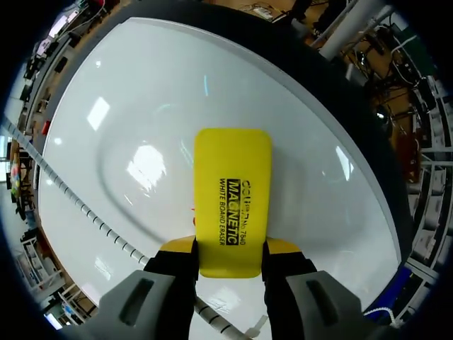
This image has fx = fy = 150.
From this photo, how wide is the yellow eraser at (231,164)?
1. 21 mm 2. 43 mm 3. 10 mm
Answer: 2
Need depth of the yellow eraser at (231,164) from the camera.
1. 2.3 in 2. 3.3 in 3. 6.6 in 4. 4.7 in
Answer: 2
